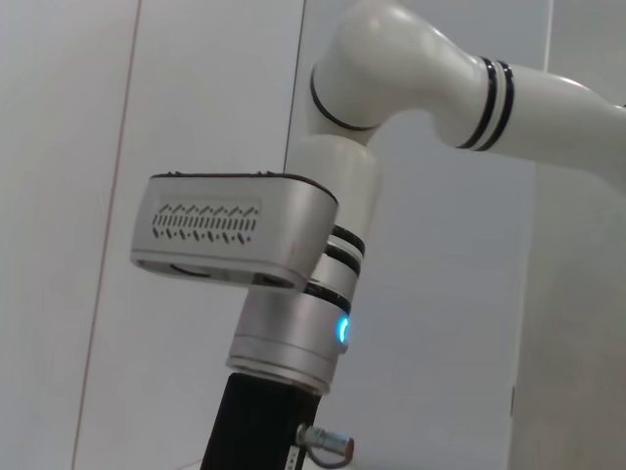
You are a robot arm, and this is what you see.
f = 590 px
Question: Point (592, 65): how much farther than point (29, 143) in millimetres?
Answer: The depth of point (592, 65) exceeds that of point (29, 143) by 1189 mm.

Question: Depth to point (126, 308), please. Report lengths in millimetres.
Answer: Point (126, 308) appears at a camera distance of 643 mm.

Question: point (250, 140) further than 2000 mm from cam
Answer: No.

